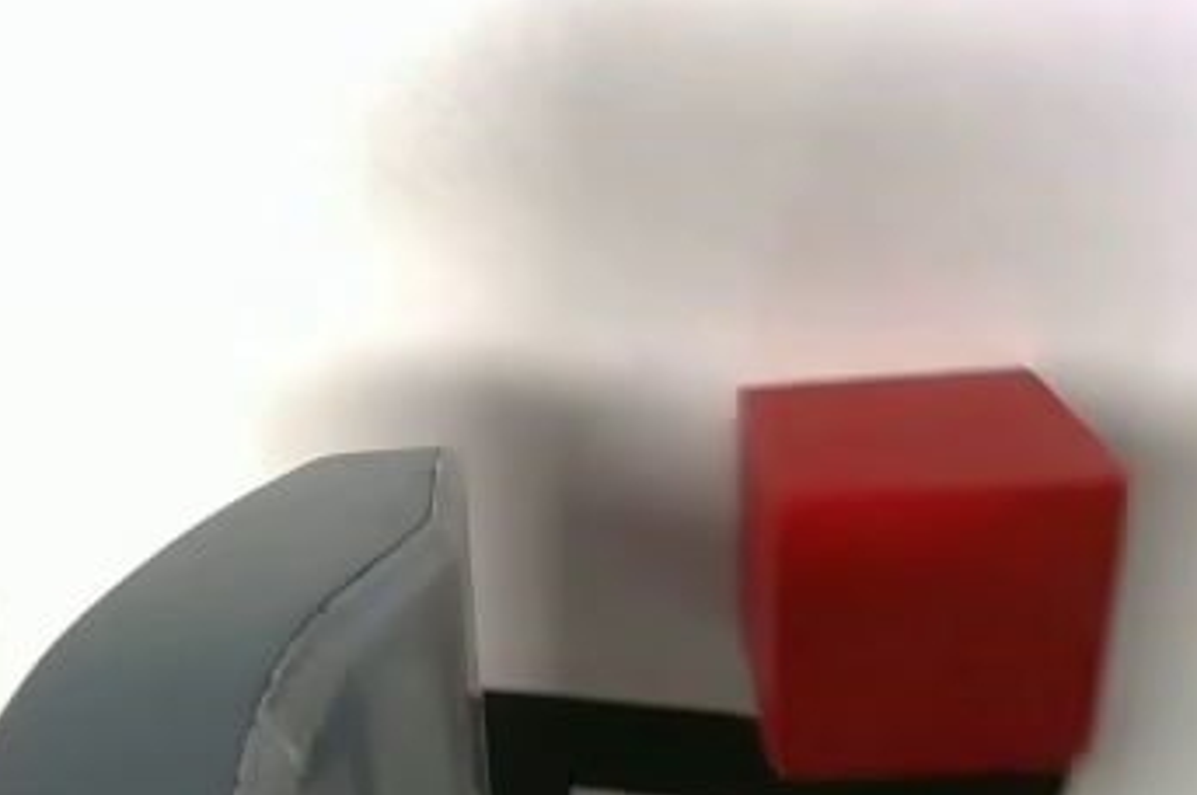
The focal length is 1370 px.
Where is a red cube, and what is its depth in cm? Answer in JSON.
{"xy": [933, 517], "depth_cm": 16.0}
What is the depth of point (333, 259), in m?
0.19
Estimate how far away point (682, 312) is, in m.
0.19
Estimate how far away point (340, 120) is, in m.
0.18
